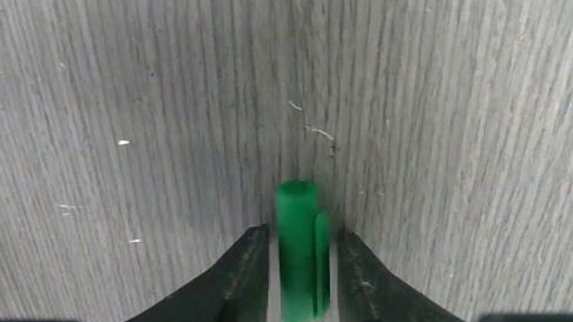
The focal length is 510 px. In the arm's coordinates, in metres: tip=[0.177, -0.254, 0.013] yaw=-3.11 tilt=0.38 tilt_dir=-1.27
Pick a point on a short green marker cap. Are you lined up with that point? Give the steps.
Short green marker cap: pixel (300, 251)
Going straight down, the gripper lands at: (301, 238)
Gap right in the image: about 0.001 m
Gap up in the image: about 0.003 m
Image right, in the arm's axes = (cos(yaw), sin(yaw)) = (cos(-3.11), sin(-3.11)) = (-1.000, -0.032)
Image up, in the arm's axes = (-sin(yaw), cos(yaw)) = (0.032, -1.000)
Move = gap right * image right + gap up * image up = 0.001 * (-1.000, -0.032) + 0.003 * (0.032, -1.000) = (-0.001, -0.003) m
New position = tip + move = (0.177, -0.254) + (-0.001, -0.003) = (0.176, -0.257) m
Length of the move = sqrt((-0.001)^2 + (-0.003)^2) = 0.003 m
Lined up (within 0.02 m)? 0.003 < 0.02, so yes
